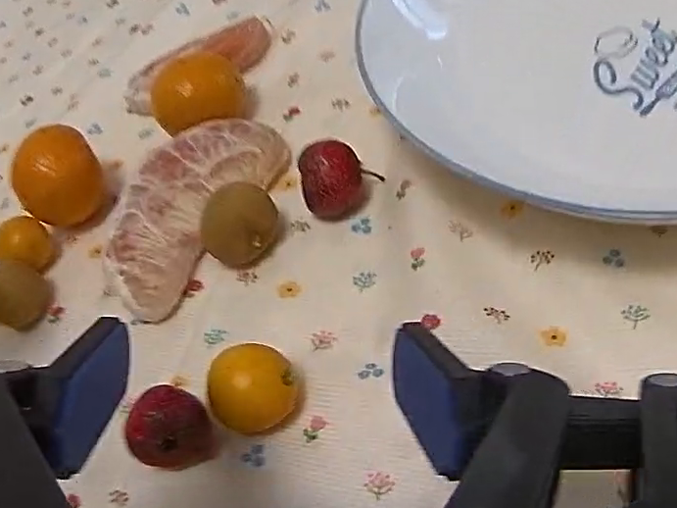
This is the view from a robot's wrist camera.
Q: Would turning the camera to the left make the red fruit at <169, 430> drift toward the edge of the frame?
A: no
Q: Of two statements, 'the small orange fruit at <23, 239> is left of the centre' and 'the small orange fruit at <23, 239> is right of the centre', which is true, the first or the second?
A: the first
Q: One person says the red fruit at <169, 430> is left of the small orange fruit at <23, 239> in the camera view; another says right. Which word did the correct person use: right or left?
A: right
Q: Of the statements the small orange fruit at <23, 239> is nearer or the red fruit at <169, 430> is nearer, regarding closeness to the lens, which one is an error?
A: the small orange fruit is nearer
Q: In a nearest-first ordering of the small orange fruit at <23, 239> and the red fruit at <169, 430> by distance from the camera, would placing the red fruit at <169, 430> first be wrong or correct?
A: correct
